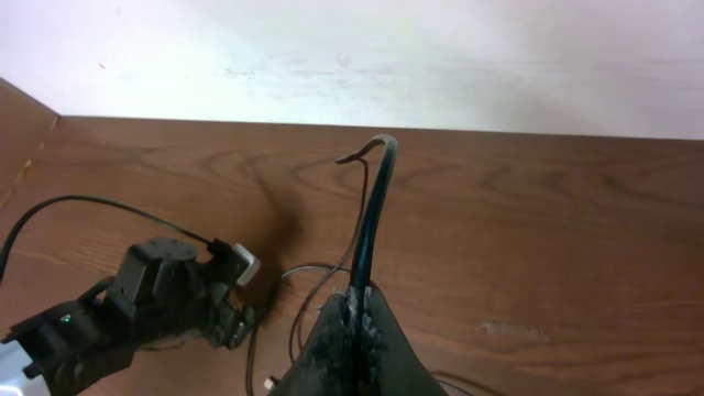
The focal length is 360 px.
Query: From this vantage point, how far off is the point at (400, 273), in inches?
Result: 21 inches
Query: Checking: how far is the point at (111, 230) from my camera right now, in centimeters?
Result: 72 centimeters
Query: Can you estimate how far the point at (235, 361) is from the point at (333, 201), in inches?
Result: 12 inches
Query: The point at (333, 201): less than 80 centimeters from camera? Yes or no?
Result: yes
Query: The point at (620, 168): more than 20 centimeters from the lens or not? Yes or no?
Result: yes
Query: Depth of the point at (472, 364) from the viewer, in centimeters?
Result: 46 centimeters
